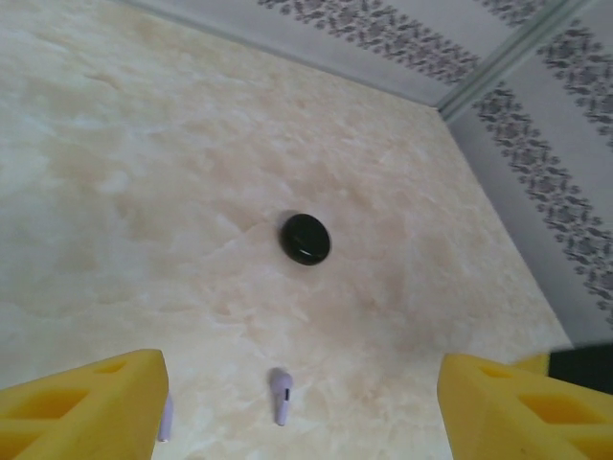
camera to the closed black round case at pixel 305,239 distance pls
33.0 centimeters.
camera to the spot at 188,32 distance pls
41.5 centimeters.
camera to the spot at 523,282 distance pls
56.8 centimeters.
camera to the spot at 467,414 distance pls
7.7 centimeters.
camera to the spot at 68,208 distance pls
24.9 centimeters.
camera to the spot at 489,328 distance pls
45.6 centimeters.
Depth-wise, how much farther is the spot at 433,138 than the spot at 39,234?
41.7 centimeters.
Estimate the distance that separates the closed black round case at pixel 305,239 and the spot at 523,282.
41.7 centimeters.
